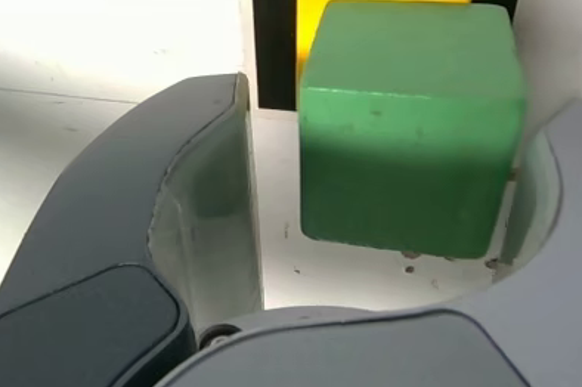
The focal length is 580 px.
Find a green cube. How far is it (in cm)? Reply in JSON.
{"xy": [412, 87], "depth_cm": 10.1}
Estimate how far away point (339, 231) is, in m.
0.119
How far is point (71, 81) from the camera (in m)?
0.279
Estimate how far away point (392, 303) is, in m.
0.315
